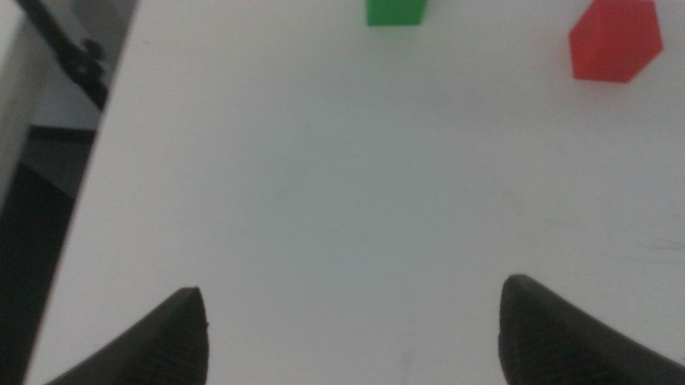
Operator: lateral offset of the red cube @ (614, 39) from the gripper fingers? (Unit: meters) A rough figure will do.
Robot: 0.21 m to the right
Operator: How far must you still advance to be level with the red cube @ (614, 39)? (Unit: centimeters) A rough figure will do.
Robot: ~30 cm
